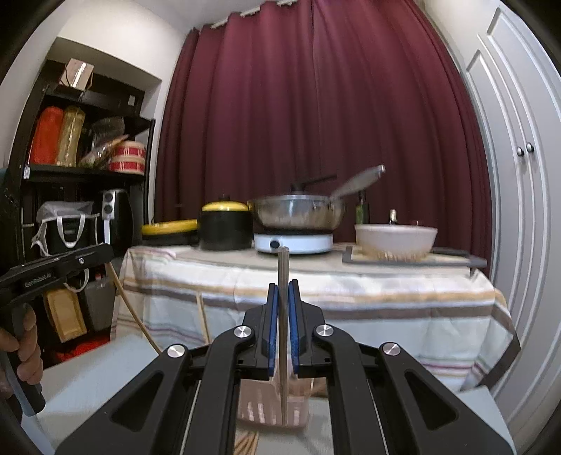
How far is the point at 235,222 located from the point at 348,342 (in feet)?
2.272

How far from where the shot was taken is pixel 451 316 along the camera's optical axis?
12.82 inches

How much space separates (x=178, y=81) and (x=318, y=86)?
94.0cm

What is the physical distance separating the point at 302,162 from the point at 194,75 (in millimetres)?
977

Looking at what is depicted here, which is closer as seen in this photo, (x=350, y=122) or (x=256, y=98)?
(x=350, y=122)

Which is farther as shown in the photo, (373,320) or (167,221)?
(167,221)

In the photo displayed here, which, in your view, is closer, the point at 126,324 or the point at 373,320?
the point at 373,320

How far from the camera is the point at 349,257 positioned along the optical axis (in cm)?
54.1

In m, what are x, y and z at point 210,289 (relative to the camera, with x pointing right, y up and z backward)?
(-0.189, -0.139, -0.526)

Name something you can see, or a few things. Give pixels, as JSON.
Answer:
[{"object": "grey chopstick", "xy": [282, 315]}]

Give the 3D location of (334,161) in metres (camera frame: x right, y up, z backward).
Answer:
(0.232, 0.333, -0.906)

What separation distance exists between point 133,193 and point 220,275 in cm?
91.4

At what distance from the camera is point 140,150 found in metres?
0.919

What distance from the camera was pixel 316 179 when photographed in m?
0.664

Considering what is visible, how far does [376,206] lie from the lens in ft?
2.849

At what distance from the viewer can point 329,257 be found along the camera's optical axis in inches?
24.08

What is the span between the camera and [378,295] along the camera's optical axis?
15.62 inches

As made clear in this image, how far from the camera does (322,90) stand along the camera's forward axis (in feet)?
2.807
